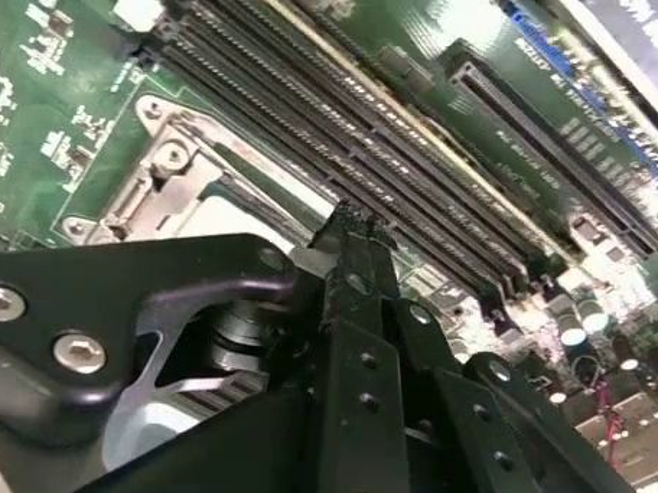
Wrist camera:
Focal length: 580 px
- Report the depth value at the point at (x=87, y=235).
- 19.8 cm
- Between the point at (x=530, y=400) and the point at (x=538, y=193), what's closest to the camera?
- The point at (x=530, y=400)
- Camera-to-point at (x=107, y=294) range?
- 8.0 cm
